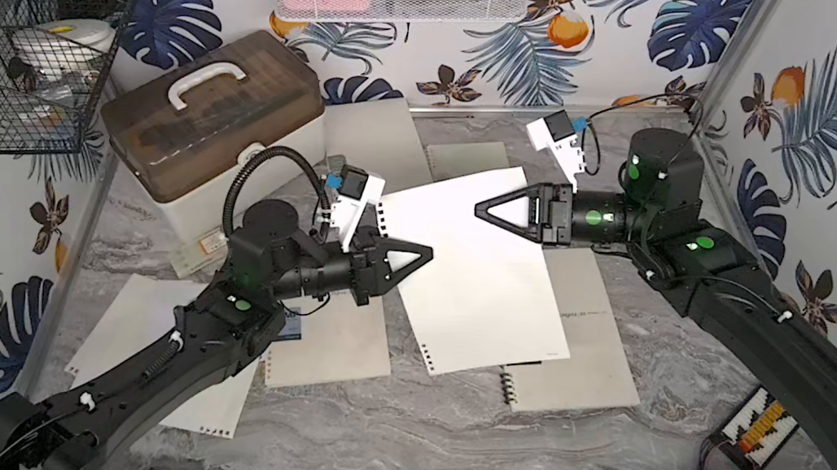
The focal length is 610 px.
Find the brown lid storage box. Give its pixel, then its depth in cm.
(180, 128), 98.4 cm
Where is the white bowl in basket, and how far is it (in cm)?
(72, 52), 81.7 cm
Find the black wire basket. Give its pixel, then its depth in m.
(22, 66), 0.843 m
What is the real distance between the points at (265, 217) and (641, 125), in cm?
89.1
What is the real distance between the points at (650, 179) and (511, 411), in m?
0.43
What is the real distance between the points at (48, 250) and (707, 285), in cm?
98.0
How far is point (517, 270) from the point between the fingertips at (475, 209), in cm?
8.3
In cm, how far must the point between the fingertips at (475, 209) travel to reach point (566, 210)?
10.7
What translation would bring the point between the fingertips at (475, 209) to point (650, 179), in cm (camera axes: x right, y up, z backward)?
15.6, 3.4, 9.6
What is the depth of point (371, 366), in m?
0.90
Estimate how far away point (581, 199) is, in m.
0.65
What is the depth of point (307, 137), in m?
1.03
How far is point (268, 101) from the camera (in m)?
0.98
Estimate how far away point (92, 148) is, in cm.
116.9
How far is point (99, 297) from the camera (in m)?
0.98
